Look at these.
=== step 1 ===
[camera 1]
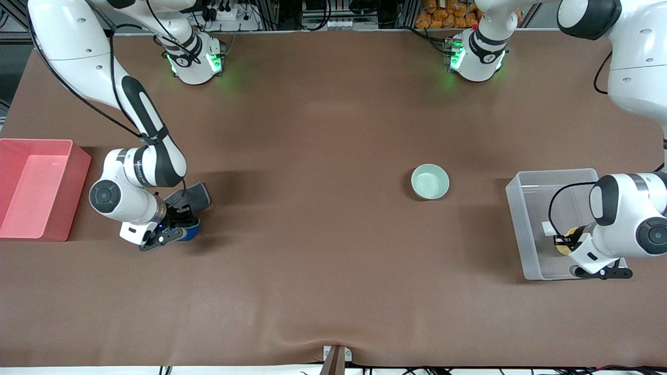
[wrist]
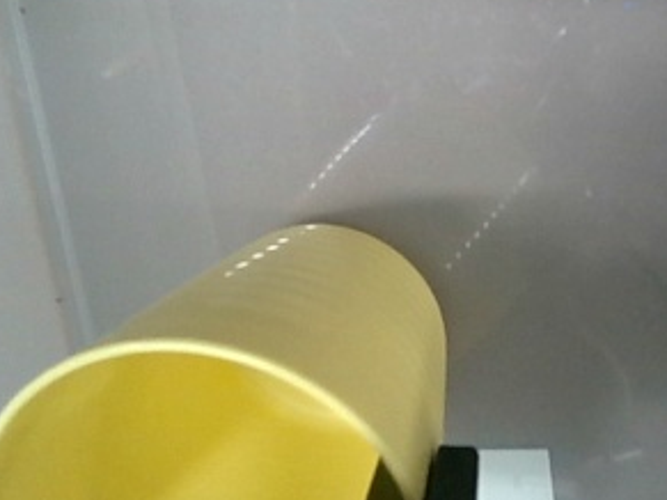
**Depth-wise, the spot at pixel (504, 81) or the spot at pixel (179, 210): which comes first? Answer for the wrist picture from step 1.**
the spot at pixel (504, 81)

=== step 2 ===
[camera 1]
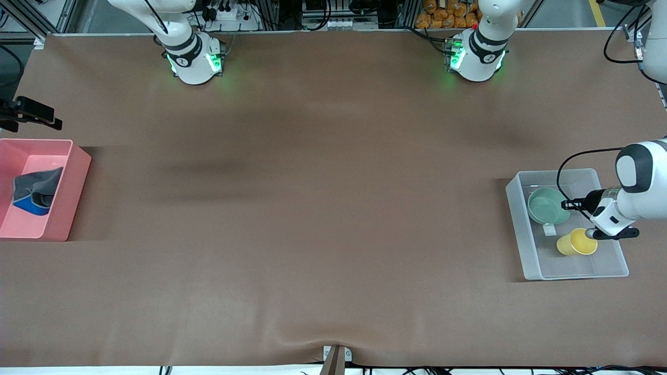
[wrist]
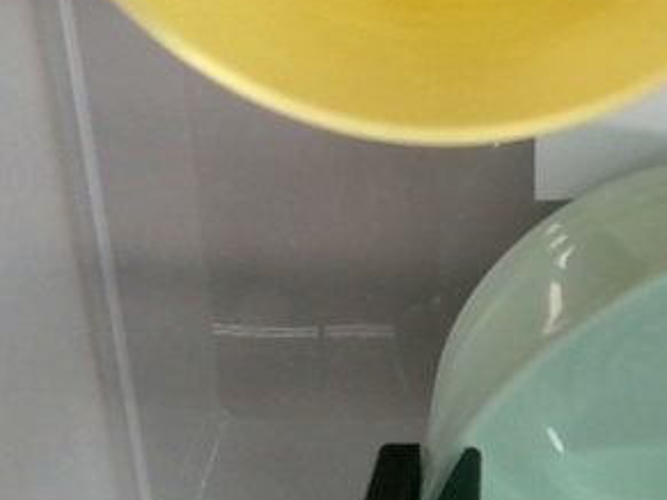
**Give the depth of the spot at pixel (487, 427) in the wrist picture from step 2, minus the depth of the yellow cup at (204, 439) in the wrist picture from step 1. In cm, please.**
-3.0 cm

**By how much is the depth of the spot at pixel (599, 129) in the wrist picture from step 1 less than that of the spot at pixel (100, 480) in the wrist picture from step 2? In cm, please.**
3.0 cm

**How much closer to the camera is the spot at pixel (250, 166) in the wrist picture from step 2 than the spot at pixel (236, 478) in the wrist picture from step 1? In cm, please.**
3.5 cm

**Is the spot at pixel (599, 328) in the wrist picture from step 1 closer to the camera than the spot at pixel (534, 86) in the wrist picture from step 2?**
no

